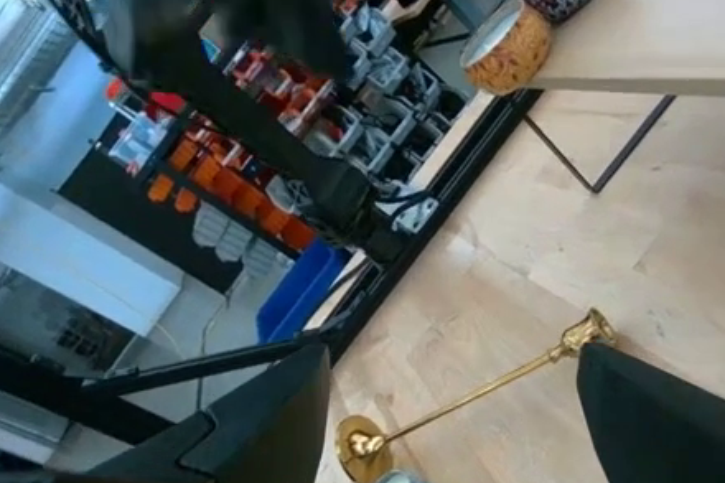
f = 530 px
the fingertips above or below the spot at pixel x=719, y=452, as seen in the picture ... above
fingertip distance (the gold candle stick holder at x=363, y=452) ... 38.1cm
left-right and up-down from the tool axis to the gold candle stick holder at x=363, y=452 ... left by 4.4cm and down by 25.2cm
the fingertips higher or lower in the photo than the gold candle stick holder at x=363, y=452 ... higher
